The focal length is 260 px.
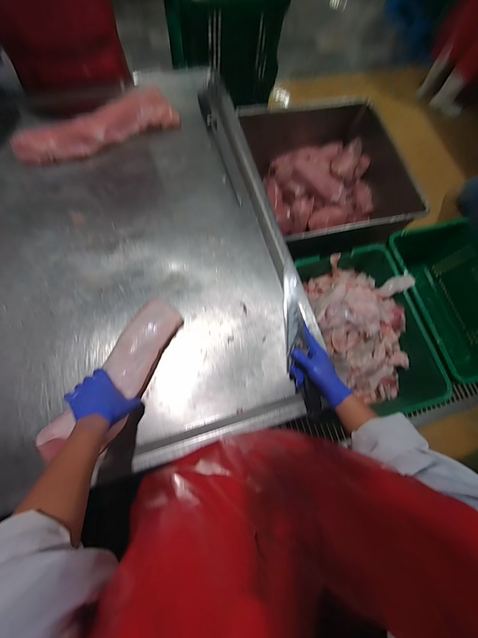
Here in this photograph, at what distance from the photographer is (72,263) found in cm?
71.5

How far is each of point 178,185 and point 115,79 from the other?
1.461 feet

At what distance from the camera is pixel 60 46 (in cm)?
78.2

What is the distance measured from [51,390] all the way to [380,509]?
683 mm

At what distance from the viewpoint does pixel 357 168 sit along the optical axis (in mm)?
1334

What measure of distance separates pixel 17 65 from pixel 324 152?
1232 mm

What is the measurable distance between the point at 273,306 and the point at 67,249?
0.58m

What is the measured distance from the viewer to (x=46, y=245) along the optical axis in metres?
0.72

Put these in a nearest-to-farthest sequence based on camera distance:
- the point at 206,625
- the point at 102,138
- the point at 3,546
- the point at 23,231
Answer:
the point at 206,625
the point at 3,546
the point at 23,231
the point at 102,138

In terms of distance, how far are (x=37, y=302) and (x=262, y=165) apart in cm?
124.3

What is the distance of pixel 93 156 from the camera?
81.1cm

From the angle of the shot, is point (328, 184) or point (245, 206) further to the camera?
point (328, 184)

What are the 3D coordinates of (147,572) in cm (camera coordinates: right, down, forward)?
(-7.3, 20.1, 21.0)

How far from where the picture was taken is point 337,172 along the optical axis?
4.251 feet

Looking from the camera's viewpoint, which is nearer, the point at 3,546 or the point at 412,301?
the point at 3,546

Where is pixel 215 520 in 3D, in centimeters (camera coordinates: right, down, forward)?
(-2.2, 18.7, 24.6)

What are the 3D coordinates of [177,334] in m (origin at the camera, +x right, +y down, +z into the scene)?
(-0.155, 0.039, 0.667)

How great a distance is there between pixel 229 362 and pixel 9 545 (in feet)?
1.50

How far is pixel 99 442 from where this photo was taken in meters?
0.45

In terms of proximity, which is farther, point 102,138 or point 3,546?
point 102,138

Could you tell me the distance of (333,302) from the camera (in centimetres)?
80.3

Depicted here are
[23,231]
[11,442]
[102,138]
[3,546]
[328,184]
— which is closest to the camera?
[3,546]

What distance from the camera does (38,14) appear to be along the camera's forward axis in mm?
726
